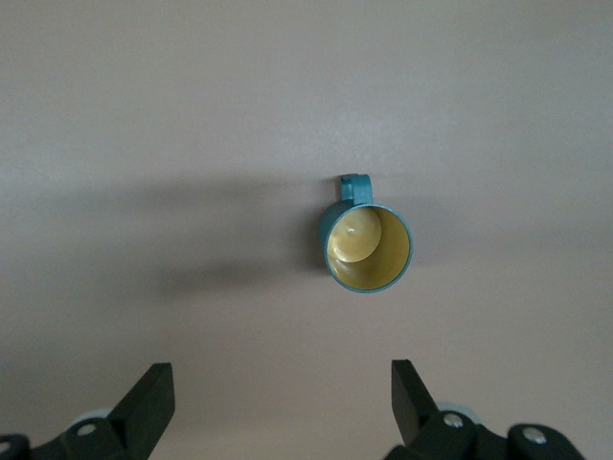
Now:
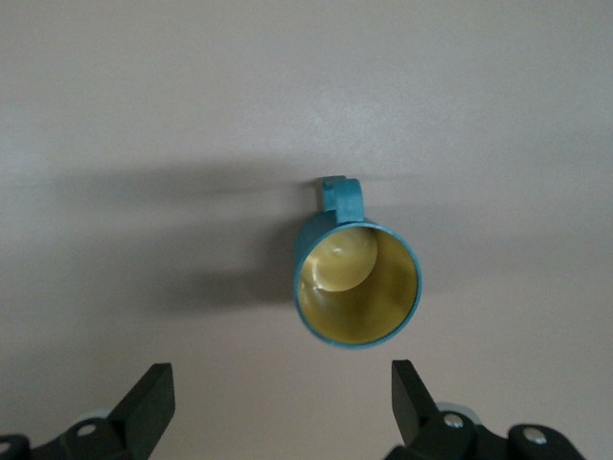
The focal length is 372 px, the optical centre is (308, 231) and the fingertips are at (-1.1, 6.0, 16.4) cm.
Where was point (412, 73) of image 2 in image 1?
[407, 98]
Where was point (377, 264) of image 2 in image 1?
[382, 240]
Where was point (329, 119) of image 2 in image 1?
[345, 132]
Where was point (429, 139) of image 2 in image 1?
[420, 147]
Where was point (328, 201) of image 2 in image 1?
[345, 193]
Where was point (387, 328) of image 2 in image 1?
[388, 279]
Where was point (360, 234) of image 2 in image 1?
[368, 217]
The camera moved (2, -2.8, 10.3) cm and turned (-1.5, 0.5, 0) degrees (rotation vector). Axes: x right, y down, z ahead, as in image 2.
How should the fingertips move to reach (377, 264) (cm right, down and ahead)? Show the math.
Same point in image 1: (382, 240)
Lens distortion: small
Corrected for the turn = (382, 240) rotated by (1.5, -0.5, 0) degrees = (379, 230)
Parallax in y = 230 - 264 = -34 px
Pixels from centre = 230 - 231 = -1 px
Depth = (focal length * move down - pixels from centre * move ahead) / parallax = (372 * (-2.8) - (-1) * 10.3) / (-34) = (-1041.6 - (-10.3)) / (-34) = -1031.3 / (-34) = 30.3 cm
Right of the camera = (x - centre x) * depth / focal length = (377 - 308) * 30.3 / 372 = 5.6 cm
Down from the camera = (y - centre y) * depth / focal length = (264 - 231) * 30.3 / 372 = 2.7 cm
Offset = (right, down, depth) - fingertips = (5.6, 2.7, 30.3) - (-1.1, 6.0, 16.4) = (6.7, -3.3, 13.9) cm
Between the fingers? no
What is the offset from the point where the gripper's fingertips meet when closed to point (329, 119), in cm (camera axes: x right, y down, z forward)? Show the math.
Same point in image 1: (345, 132)
Lens distortion: small
Corrected for the turn = (345, 132) rotated by (1.5, -0.5, 0) degrees = (342, 122)
Parallax in x = 342 - 329 = 13 px
Pixels from centre = 342 - 308 = 34 px
Depth = (focal length * move right - pixels from centre * move ahead) / parallax = (372 * 2 - 34 * 10.3) / 13 = (744 - 350.2) / 13 = 393.8 / 13 = 30.3 cm
Right of the camera = (x - centre x) * depth / focal length = (329 - 308) * 30.3 / 372 = 1.7 cm
Down from the camera = (y - centre y) * depth / focal length = (119 - 231) * 30.3 / 372 = -9.1 cm
Offset = (right, down, depth) - fingertips = (1.7, -9.1, 30.3) - (-1.1, 6.0, 16.4) = (2.8, -15.1, 13.9) cm
Between the fingers? no
